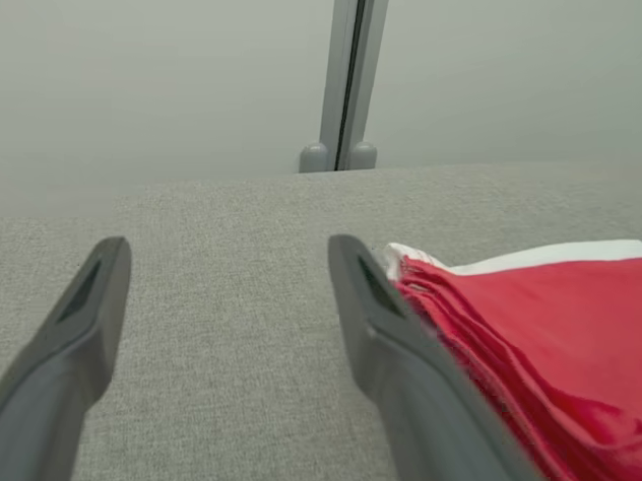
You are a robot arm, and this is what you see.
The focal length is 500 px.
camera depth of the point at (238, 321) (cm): 23.8
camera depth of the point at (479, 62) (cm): 70.8
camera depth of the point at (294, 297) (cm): 25.6
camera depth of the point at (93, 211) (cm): 31.9
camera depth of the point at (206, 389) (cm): 20.5
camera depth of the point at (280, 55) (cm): 63.1
